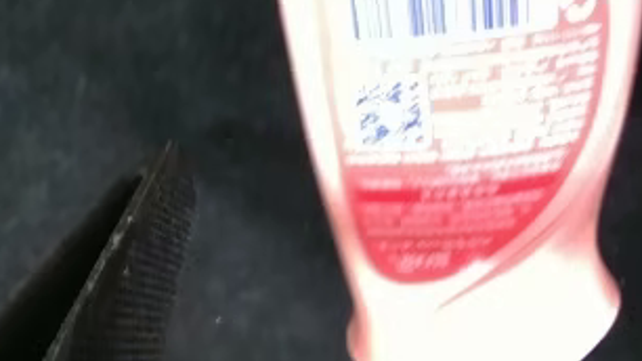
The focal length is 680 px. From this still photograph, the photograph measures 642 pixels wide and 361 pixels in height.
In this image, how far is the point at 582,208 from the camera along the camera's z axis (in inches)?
4.17

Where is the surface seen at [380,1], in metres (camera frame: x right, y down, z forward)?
(0.008, -0.024, 0.090)

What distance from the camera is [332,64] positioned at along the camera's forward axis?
0.316 feet

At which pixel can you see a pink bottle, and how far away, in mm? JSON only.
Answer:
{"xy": [452, 118], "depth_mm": 97}

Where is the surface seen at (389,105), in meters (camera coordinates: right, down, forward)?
(0.010, -0.011, 0.097)

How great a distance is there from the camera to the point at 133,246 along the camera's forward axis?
99 mm

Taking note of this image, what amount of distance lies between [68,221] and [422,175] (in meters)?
0.080

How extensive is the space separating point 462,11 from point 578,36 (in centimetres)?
1.7

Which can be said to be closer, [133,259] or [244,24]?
[133,259]

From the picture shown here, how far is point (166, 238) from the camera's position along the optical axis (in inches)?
4.47

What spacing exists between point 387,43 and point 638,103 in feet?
0.196

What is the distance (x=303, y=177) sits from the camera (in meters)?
0.136

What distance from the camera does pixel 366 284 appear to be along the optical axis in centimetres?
11.3

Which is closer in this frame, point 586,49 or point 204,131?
point 586,49

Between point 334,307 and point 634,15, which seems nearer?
point 634,15

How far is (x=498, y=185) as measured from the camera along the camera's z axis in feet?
0.332

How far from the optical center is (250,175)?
5.36 inches
